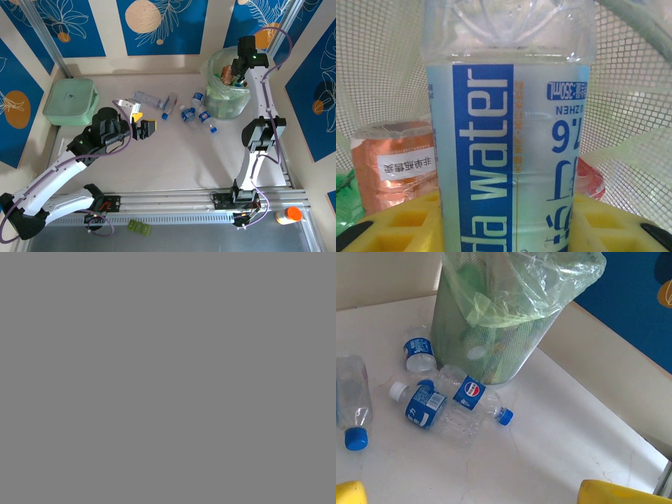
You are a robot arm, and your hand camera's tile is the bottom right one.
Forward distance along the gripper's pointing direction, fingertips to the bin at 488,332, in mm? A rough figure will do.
The along-axis distance from the fingertips to the bin at 488,332 works out to 384 mm.
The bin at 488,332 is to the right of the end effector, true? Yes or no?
Yes.
